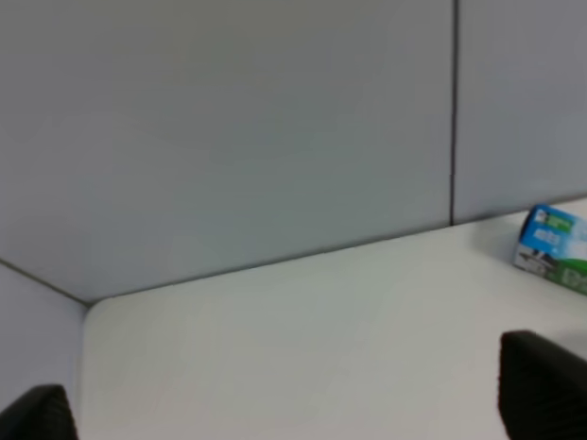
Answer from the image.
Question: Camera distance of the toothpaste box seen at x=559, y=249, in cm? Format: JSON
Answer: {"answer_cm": 49.1}

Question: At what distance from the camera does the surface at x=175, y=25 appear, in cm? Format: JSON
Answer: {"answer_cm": 30.7}

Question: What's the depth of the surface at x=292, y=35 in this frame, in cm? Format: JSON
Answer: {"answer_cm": 32.4}

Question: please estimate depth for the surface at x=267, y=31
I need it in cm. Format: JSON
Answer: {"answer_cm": 32.0}

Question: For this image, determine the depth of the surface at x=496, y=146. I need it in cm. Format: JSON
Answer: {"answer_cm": 46.2}

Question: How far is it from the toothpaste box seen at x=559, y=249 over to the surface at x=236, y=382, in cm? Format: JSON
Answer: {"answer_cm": 31.7}

